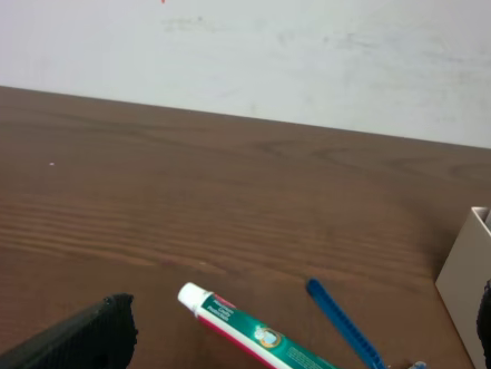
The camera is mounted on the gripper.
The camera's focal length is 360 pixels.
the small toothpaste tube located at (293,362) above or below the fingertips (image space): below
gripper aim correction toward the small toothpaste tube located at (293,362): 0.4 cm to the left and 14.8 cm down
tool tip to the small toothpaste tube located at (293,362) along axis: 9.6 cm
